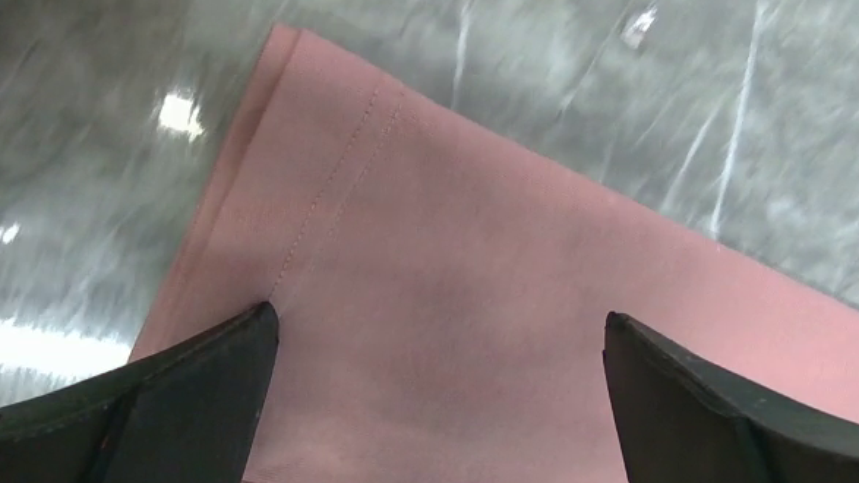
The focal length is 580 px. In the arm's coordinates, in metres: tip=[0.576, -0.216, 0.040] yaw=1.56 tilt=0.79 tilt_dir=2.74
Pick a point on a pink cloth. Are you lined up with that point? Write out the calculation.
Pink cloth: at (441, 271)
Going straight down, the gripper lands at: (417, 304)
Gap right in the image ≈ 0.007 m
Gap up in the image ≈ 0.009 m
Image right, in the arm's axes = (cos(yaw), sin(yaw)) = (cos(1.56), sin(1.56)) = (0.011, 1.000)
Image up, in the arm's axes = (-sin(yaw), cos(yaw)) = (-1.000, 0.011)
Move = gap right × image right + gap up × image up = 0.007 × (0.011, 1.000) + 0.009 × (-1.000, 0.011) = (-0.009, 0.007) m
New position = tip + move = (0.576, -0.216) + (-0.009, 0.007) = (0.567, -0.209) m
Distance to move = √((-0.009)² + 0.007²) = 0.011 m
Lined up (within 0.02 m)? 0.011 < 0.02, so yes
